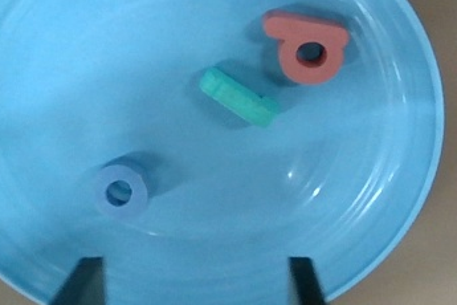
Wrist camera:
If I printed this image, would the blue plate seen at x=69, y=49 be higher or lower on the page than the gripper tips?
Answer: higher
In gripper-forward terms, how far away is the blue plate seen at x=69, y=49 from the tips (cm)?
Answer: ~4 centimeters
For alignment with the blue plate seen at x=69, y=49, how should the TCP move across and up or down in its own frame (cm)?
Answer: 5 centimeters to the left, then 7 centimeters up
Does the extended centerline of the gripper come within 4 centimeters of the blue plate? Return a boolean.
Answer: false
